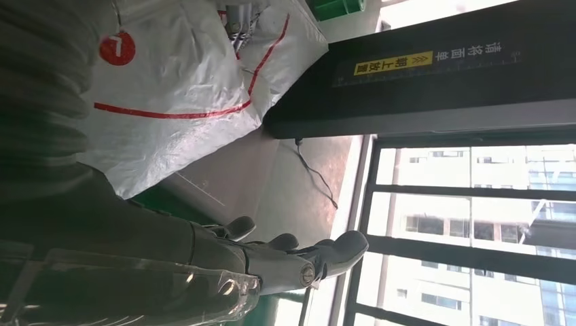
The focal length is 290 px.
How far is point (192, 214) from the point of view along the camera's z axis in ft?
1.073
